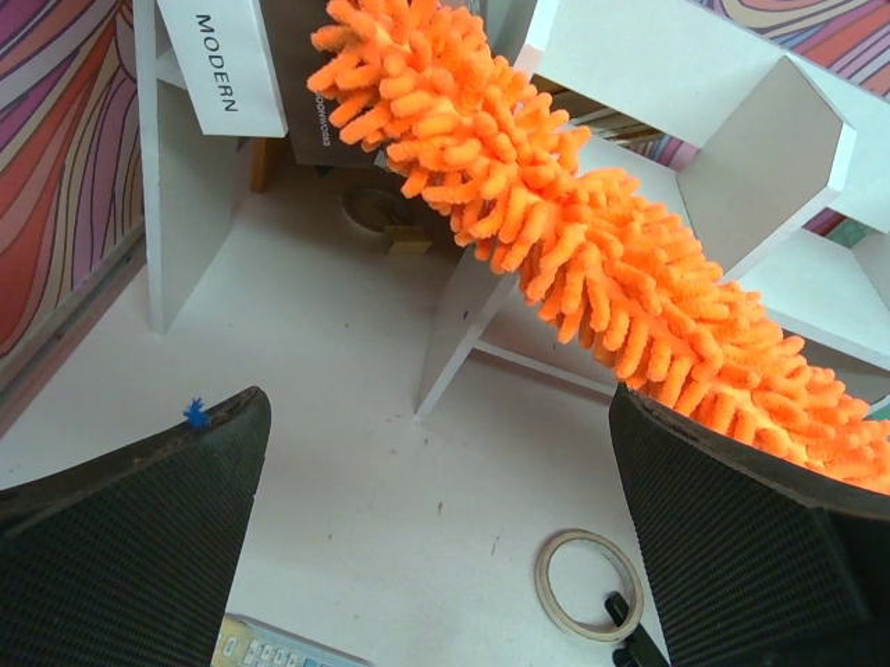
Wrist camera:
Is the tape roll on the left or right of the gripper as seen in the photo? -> right
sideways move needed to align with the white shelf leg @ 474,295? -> right: 2.6 centimeters
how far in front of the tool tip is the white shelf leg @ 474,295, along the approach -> 22.3 centimeters
